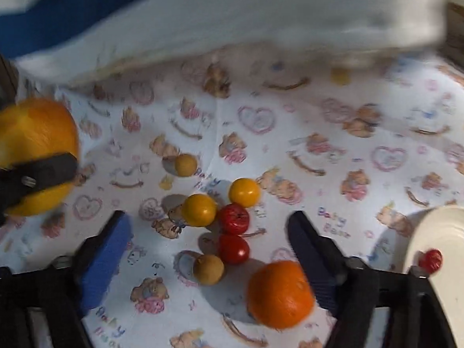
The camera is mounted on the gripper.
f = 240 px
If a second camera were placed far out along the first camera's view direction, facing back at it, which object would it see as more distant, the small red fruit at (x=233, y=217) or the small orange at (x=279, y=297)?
The small orange.
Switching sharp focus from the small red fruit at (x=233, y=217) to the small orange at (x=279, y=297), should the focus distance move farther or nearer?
Nearer.
